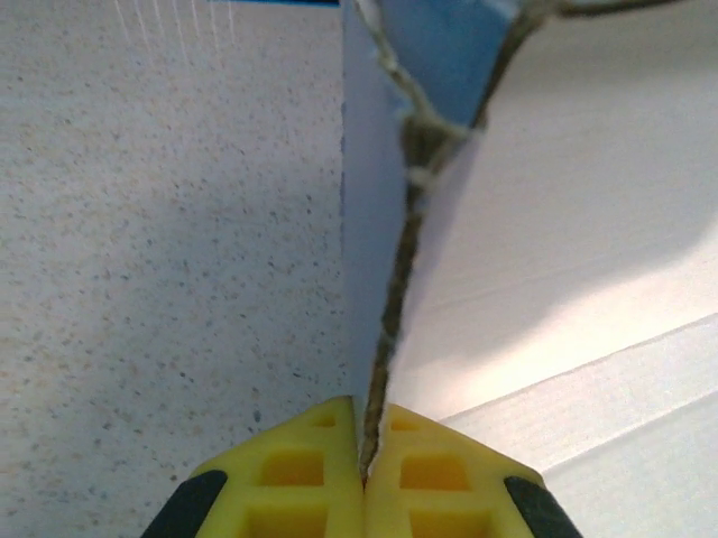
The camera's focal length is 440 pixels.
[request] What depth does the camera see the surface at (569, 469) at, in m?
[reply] approx. 0.188 meters
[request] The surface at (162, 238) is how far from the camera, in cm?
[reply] approx. 25.1 centimeters
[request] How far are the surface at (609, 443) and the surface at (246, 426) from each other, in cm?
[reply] approx. 16.5 centimeters
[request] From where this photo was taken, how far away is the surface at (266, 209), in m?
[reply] approx. 0.274 meters
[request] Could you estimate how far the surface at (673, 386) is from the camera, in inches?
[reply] approx. 8.6 inches
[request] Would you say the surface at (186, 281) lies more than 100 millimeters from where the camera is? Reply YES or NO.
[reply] YES
